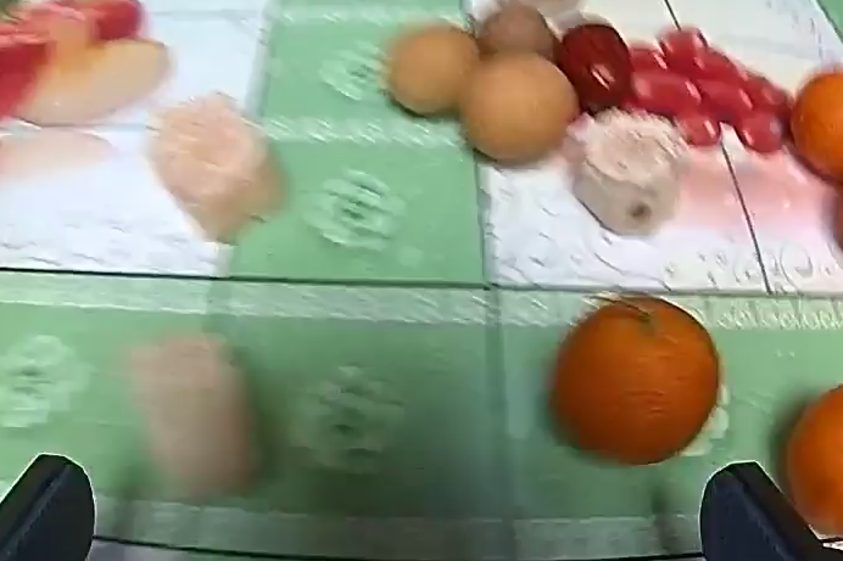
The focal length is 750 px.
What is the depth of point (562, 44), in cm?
18.6
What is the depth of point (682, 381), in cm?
11.9
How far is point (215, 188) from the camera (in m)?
0.155
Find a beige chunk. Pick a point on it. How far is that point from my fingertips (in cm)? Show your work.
Where the fingertips would meet: at (395, 464), depth: about 13.1 cm
Beige chunk: at (218, 168), depth: about 15.6 cm
Forward = object depth - fingertip depth = 15.6 - 13.1 = 2.5 cm
Right of the fingertips: about -3.8 cm
Down from the fingertips: about -5.6 cm
Straight-line distance = sqrt(forward^2 + right^2 + down^2) = sqrt(2.5^2 + (-3.8)^2 + (-5.6)^2) = 7.2 cm
